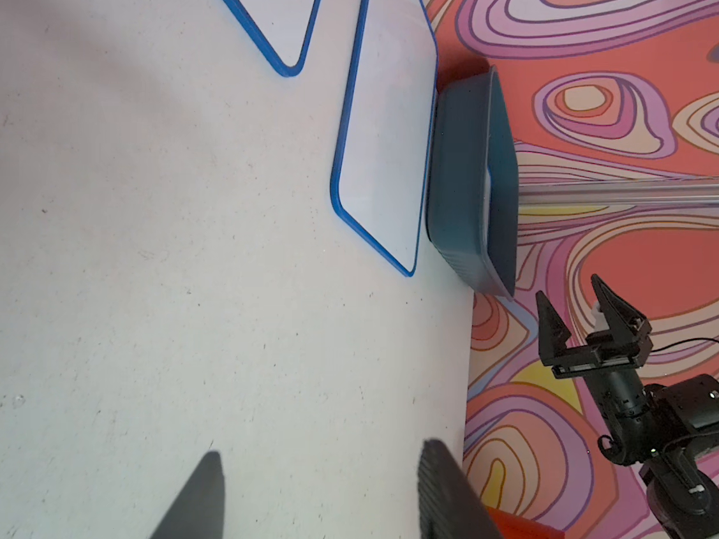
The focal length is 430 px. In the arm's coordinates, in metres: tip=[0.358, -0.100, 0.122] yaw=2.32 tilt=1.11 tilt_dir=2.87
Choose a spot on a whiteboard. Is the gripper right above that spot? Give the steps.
Whiteboard: pixel (379, 171)
Spot straight below the gripper: (42, 391)
Offset right in the image ≈ 0.301 m
Offset up in the image ≈ 0.109 m
Image right, in the arm's axes = (cos(yaw), sin(yaw)) = (cos(2.32), sin(2.32)) = (-0.681, 0.732)
Image up, in the arm's axes = (-sin(yaw), cos(yaw)) = (-0.732, -0.681)
Move = offset right × image right + offset up × image up = 0.301 × (-0.681, 0.732) + 0.109 × (-0.732, -0.681) = (-0.285, 0.146) m
Target = tip + move = (0.358, -0.100) + (-0.285, 0.146) = (0.073, 0.046) m
Length of the move = √((-0.285)² + 0.146²) = 0.320 m
Lined up (within 0.02 m)? 0.320 ≥ 0.02, so no
